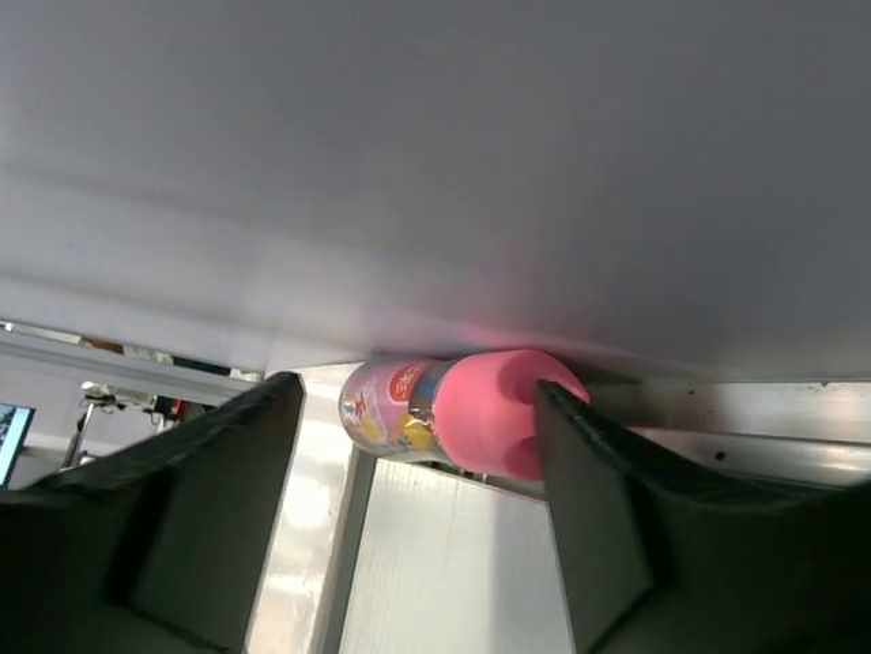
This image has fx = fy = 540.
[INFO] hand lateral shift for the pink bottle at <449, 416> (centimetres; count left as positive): -1.1
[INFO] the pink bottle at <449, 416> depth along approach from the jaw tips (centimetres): 0.9
